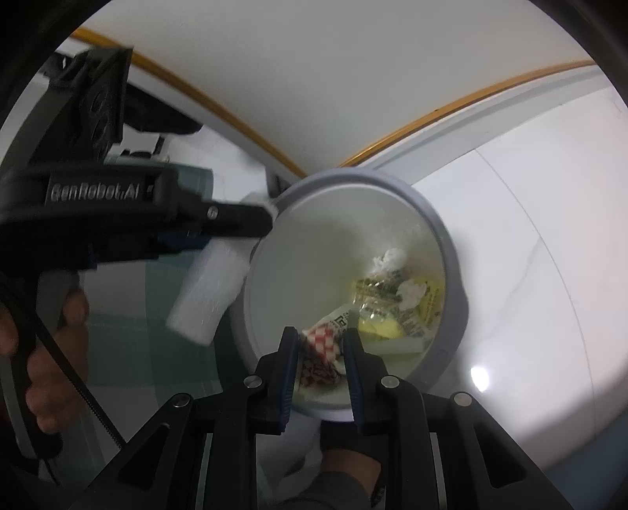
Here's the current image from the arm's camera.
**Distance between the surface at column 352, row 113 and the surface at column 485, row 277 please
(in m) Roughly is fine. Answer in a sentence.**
Between the surface at column 352, row 113 and the surface at column 485, row 277, the distance is 0.28 metres.

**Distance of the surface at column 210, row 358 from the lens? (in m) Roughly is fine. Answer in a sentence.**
The z-distance from the camera to the surface at column 210, row 358 is 0.24 metres.

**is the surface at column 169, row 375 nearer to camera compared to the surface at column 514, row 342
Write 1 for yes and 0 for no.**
1

